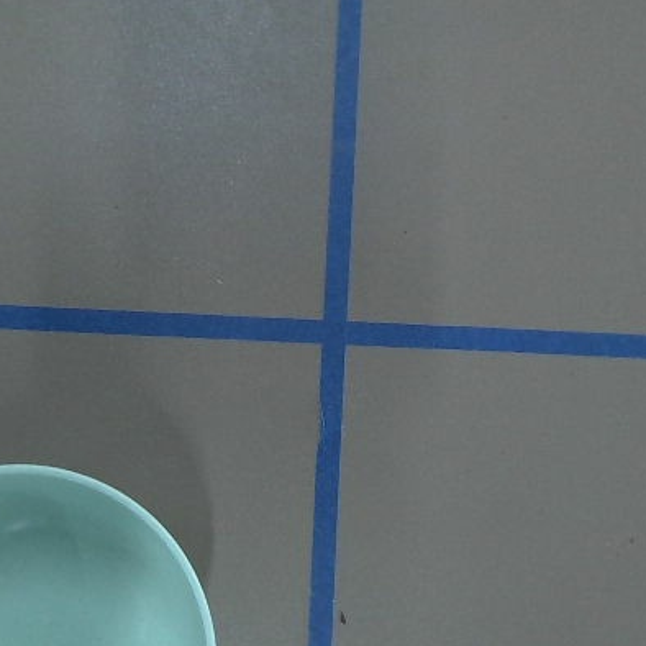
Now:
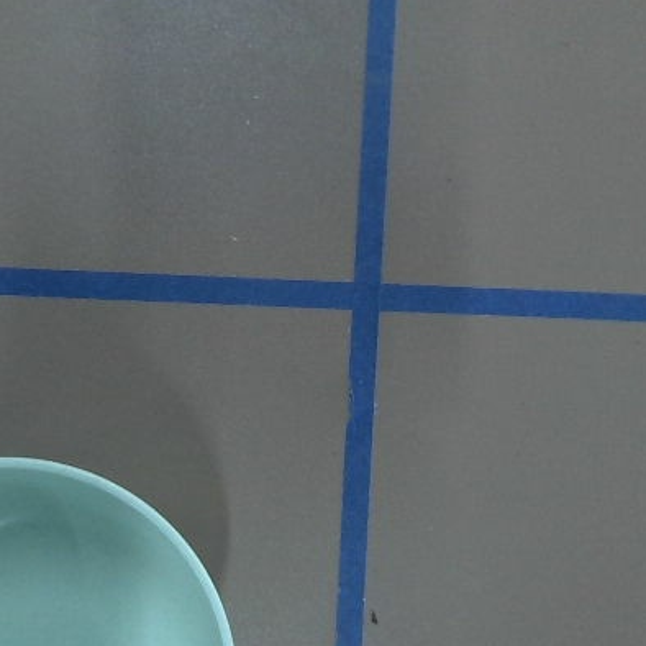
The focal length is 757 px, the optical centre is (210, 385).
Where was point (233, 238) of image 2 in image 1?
[218, 281]
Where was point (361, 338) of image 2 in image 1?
[330, 369]
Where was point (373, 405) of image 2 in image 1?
[340, 428]
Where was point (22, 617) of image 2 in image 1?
[28, 614]
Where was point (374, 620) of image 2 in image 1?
[343, 620]
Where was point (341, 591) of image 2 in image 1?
[314, 593]
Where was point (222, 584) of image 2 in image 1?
[207, 586]
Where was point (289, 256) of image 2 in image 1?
[267, 297]
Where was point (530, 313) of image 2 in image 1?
[478, 348]
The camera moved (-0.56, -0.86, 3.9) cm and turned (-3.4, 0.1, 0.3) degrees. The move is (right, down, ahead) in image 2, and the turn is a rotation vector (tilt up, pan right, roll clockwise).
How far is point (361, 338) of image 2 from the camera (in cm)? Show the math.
Match in image 1: (330, 369)
Lens distortion: small
Without the rotation = (330, 369) rotated by (3.4, -0.1, -0.3) degrees = (329, 323)
Shift in x = 329 - 361 = -32 px
Pixels from centre = 329 - 210 = 119 px
Depth = (focal length * move right - pixels from centre * move ahead) / shift = (757 * (-0.56) - 119 * 3.9) / (-32) = (-423.92 - 464.1) / (-32) = -888.02 / (-32) = 27.8 cm
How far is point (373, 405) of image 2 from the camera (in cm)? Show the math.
Match in image 1: (340, 428)
Lens distortion: small
Without the rotation = (340, 428) rotated by (3.4, -0.1, -0.3) degrees = (339, 382)
Shift in x = 339 - 373 = -34 px
Pixels from centre = 339 - 210 = 129 px
Depth = (focal length * move right - pixels from centre * move ahead) / shift = (757 * (-0.56) - 129 * 3.9) / (-34) = (-423.92 - 503.1) / (-34) = -927.02 / (-34) = 27.3 cm
